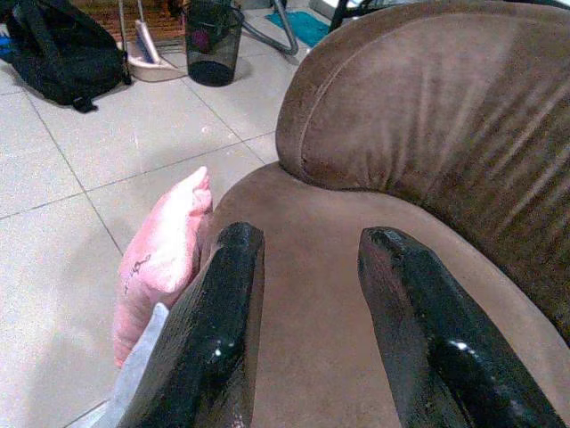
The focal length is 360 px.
Tell me the distance between the camera and pixel <356, 401>.
A. 34.5 inches B. 16.4 inches
B.
How far is pixel <356, 401> away from pixel <420, 196>?
A. 16.1 inches B. 25.1 inches C. 10.3 inches D. 39.3 inches
A.
How far from pixel <29, 79> is pixel <126, 263>?
A. 36.3 inches B. 18.0 inches
A.
Which one's nearer, pixel <450, 79> or pixel <420, 196>?
A. pixel <450, 79> B. pixel <420, 196>
A.
From the camera, how far is pixel <126, 263>?
A. 54.1 inches B. 24.4 inches C. 80.7 inches D. 36.3 inches
B.
